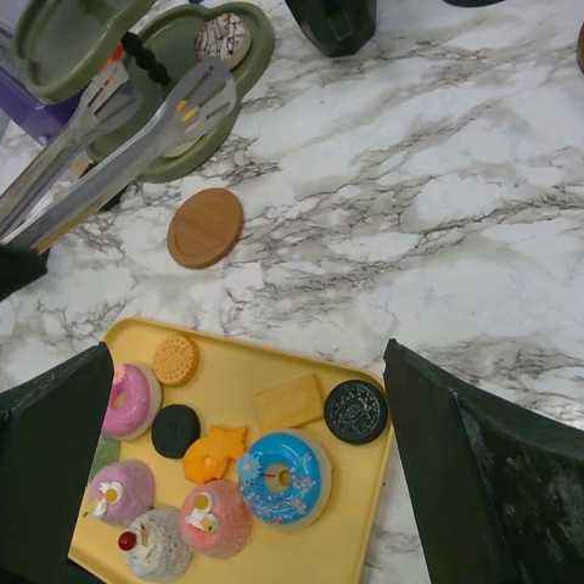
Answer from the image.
Which side of the pink doughnut at pixel x=136, y=394, right or left from the camera's view, can a gripper come in from sideways with no risk of bumping the black treat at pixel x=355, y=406?
[A] left [B] right
A

If a scanner bar swept this photo starting at its right side, which would it pass over sooner, the blue doughnut at pixel x=278, y=504 or the pink doughnut at pixel x=136, y=394?
[A] the pink doughnut [B] the blue doughnut
B

Were the black treat moved across to the gripper's other side, would it appear left of the gripper in the image?
[A] no [B] yes
B

